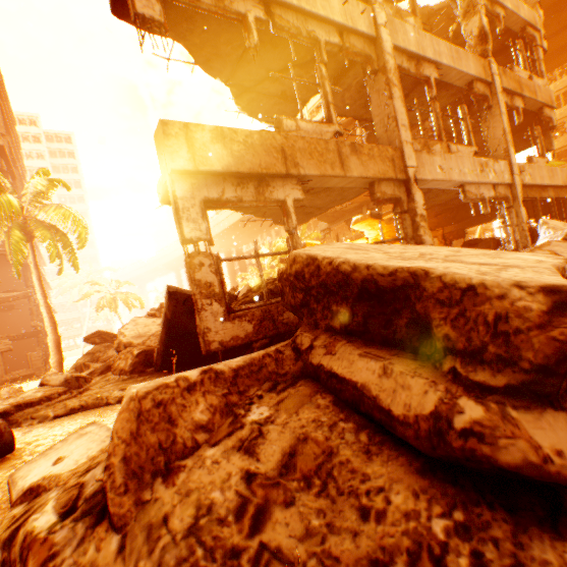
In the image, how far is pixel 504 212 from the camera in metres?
9.63

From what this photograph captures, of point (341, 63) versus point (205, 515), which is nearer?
point (205, 515)

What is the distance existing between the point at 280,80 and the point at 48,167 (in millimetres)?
68130

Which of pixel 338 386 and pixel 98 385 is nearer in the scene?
pixel 338 386

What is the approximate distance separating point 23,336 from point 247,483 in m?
28.8

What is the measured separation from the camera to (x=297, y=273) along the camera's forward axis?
12.2 feet

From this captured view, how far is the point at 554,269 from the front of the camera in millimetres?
2559

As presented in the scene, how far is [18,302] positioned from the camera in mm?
28771

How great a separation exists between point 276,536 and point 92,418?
496 cm

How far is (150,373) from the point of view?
774 centimetres

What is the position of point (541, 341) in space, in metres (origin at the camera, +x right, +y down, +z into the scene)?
(1.47, 0.34, 1.80)

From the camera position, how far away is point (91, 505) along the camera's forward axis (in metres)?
2.47

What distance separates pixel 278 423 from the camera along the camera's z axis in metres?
2.76

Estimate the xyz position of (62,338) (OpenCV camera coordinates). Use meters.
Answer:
(-37.93, 9.66, 56.93)

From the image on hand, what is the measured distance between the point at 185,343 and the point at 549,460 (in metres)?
6.36

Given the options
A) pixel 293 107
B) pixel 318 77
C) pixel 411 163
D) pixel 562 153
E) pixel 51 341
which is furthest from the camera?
pixel 562 153

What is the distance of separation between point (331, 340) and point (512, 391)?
1.64 m

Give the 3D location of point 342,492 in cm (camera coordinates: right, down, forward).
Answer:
(42, 149, 223)

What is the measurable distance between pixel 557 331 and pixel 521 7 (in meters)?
15.8

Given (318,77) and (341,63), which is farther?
(341,63)

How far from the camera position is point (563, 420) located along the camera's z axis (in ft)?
5.87

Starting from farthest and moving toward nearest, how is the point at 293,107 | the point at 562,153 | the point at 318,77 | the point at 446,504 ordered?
the point at 562,153 → the point at 293,107 → the point at 318,77 → the point at 446,504

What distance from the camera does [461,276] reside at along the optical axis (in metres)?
2.26
